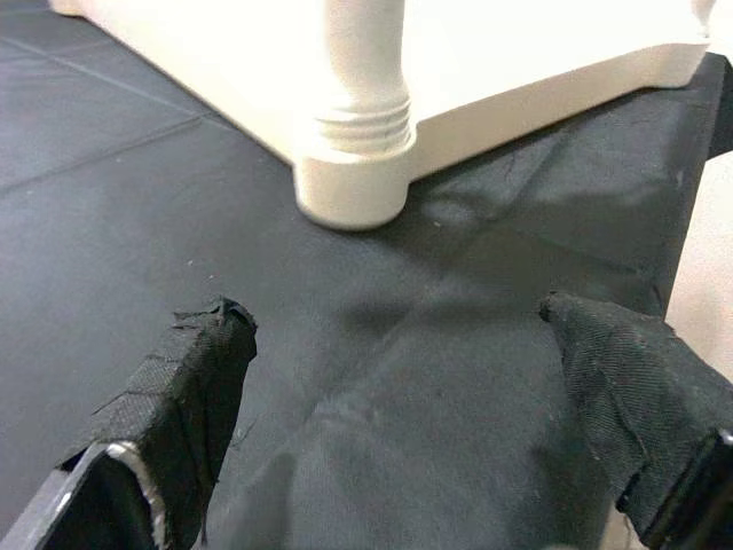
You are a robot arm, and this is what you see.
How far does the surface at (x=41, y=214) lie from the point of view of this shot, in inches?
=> About 8.2 inches.
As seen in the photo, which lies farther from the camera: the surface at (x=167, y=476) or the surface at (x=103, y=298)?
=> The surface at (x=103, y=298).
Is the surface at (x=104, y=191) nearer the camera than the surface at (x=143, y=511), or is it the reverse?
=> The surface at (x=143, y=511).
